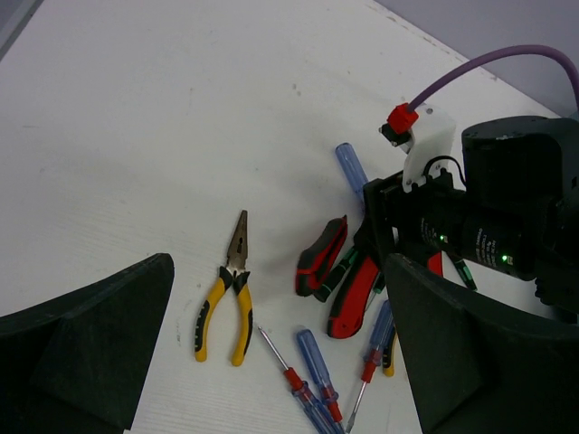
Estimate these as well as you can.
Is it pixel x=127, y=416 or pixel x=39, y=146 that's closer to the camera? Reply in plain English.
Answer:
Out of pixel x=127, y=416 and pixel x=39, y=146, closest to the camera is pixel x=127, y=416.
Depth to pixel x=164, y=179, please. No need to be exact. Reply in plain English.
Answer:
The camera's distance to pixel x=164, y=179 comes out to 380 millimeters.
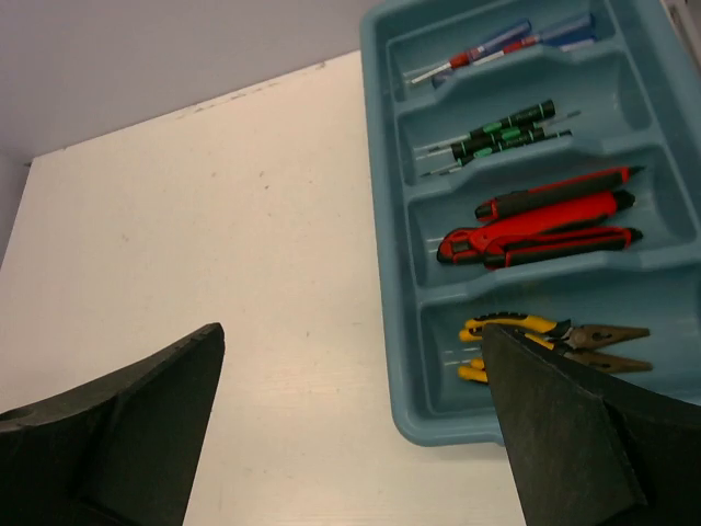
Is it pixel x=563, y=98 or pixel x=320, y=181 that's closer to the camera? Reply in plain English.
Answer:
Out of pixel x=563, y=98 and pixel x=320, y=181, closest to the camera is pixel x=563, y=98.
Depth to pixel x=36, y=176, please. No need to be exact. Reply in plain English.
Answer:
The camera's distance to pixel x=36, y=176 comes out to 841 millimeters.
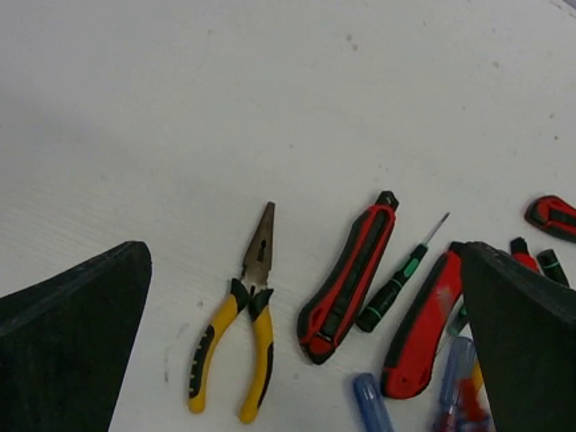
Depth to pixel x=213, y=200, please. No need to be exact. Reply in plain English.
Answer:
The camera's distance to pixel x=213, y=200 comes out to 408 millimeters.
